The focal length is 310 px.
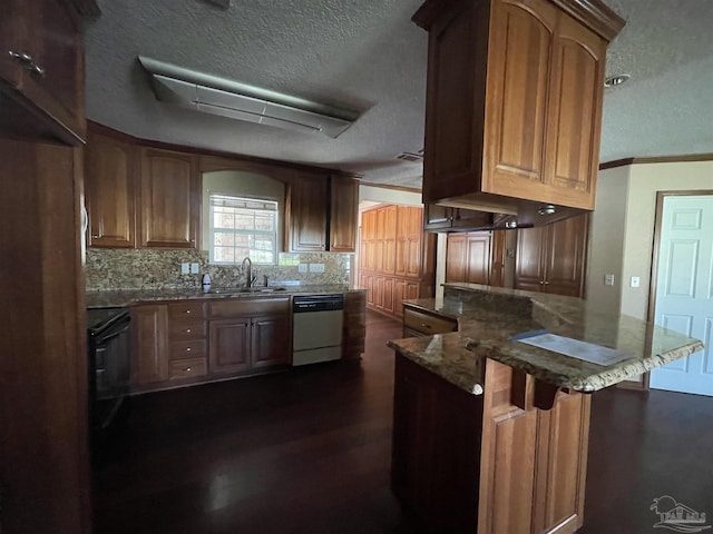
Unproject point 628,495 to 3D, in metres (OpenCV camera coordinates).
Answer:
(1.57, 1.32, 1.79)

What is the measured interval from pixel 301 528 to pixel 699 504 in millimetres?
2197

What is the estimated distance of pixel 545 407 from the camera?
1242mm

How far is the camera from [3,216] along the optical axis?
3.62 ft

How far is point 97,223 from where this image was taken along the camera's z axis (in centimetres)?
279

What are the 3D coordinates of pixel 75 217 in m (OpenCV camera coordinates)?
(-1.09, -0.19, 1.21)

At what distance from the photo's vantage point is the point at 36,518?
1184 millimetres

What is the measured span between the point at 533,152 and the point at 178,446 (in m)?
2.77

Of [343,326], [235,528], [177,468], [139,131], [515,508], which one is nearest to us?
[515,508]

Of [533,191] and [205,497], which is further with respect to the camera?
[205,497]

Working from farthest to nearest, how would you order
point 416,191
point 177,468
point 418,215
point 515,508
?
point 418,215
point 416,191
point 177,468
point 515,508

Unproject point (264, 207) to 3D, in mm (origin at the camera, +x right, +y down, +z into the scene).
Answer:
(-1126, -730, 3818)

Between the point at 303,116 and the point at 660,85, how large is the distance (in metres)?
2.21

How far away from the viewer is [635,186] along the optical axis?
10.6 feet

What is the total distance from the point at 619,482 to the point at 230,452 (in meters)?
2.47

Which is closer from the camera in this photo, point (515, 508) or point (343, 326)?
point (515, 508)

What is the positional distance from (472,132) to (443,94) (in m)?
0.31

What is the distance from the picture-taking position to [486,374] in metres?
1.16

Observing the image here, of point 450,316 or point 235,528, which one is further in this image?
point 450,316

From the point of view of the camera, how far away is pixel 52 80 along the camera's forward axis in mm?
1010

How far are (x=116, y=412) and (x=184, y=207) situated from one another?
1.98m

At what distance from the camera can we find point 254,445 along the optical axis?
2.20 metres

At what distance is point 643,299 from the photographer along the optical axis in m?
3.26
